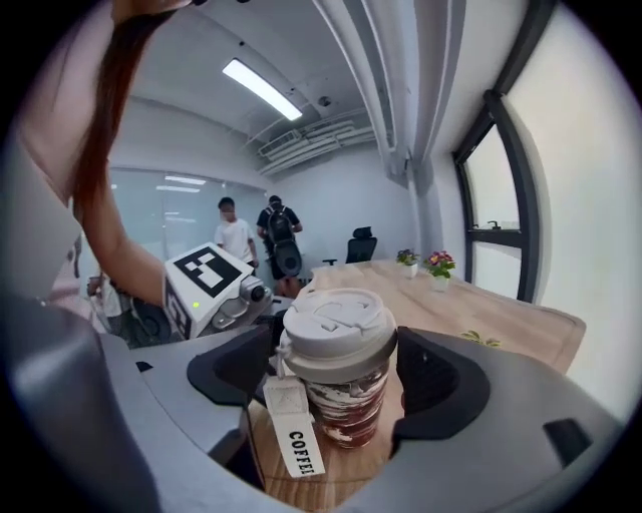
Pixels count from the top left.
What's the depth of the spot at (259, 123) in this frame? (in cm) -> Roughly 231.0 centimeters from the viewpoint.
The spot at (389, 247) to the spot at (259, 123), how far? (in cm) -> Estimated: 360.0 centimeters.
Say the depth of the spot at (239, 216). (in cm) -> About 297.0 centimeters from the camera.
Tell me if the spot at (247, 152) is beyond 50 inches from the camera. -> Yes
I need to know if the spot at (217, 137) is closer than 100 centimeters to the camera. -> No
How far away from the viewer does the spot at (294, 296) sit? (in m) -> That's 2.461 meters.
